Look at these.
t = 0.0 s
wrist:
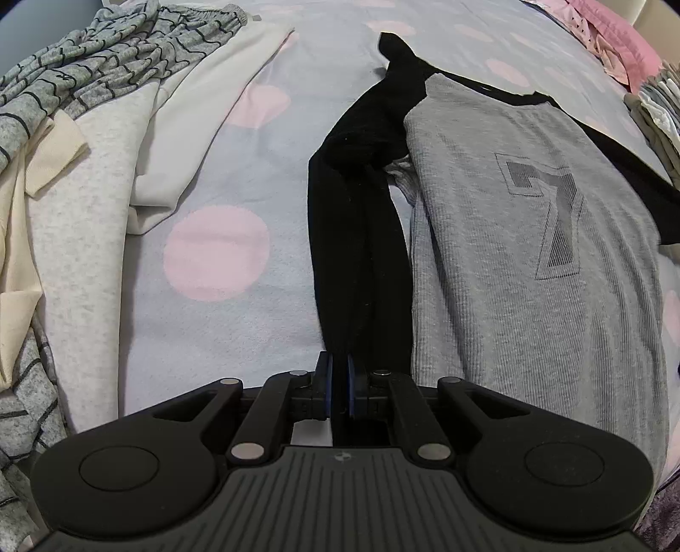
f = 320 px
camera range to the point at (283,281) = 7.4in.
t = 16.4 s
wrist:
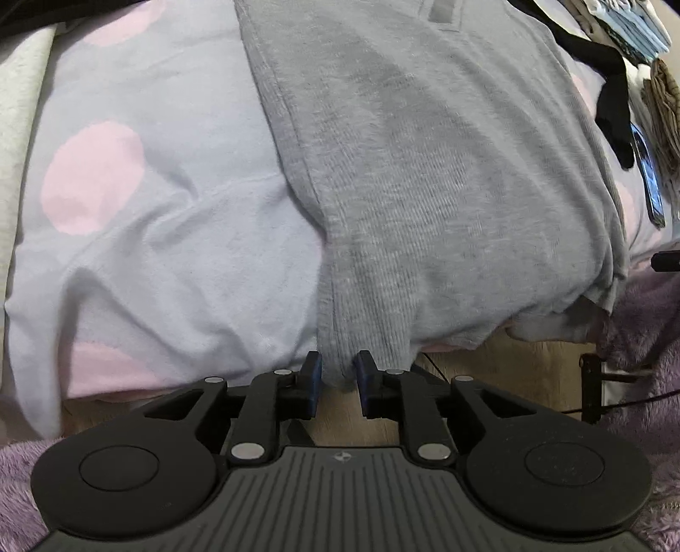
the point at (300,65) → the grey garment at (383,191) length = 3.9in.
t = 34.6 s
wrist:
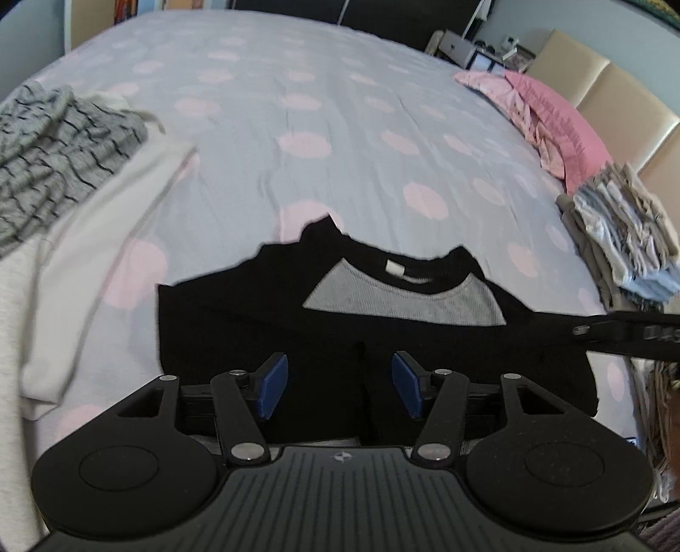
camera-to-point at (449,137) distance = 23.1in.
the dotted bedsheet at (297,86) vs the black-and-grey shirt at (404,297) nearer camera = The black-and-grey shirt.
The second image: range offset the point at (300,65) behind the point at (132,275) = 1.1in.
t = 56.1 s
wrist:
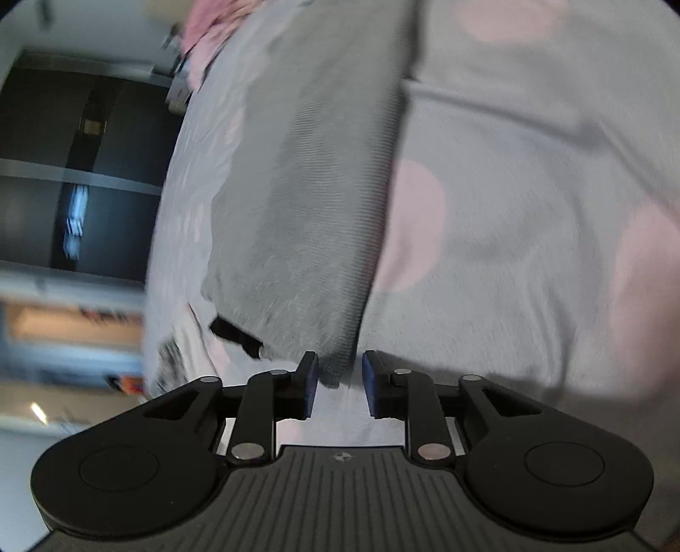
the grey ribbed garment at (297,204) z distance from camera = 8.8in.
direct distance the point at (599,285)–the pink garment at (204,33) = 54.8in.
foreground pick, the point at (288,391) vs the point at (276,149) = The point at (288,391).
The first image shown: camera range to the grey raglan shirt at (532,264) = 8.2in.
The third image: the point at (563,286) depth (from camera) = 17.1in.
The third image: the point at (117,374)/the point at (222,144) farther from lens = The point at (222,144).
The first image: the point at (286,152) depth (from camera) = 8.8in.
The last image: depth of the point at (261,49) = 17.6in.
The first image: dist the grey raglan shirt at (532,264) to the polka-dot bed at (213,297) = 8.6in.
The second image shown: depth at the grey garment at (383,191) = 6.4in.
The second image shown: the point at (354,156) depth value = 6.4in.
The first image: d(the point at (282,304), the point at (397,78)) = 9.0in.
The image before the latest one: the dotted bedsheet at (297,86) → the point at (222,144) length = 10.4in.
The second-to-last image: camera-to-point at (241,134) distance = 14.6in.
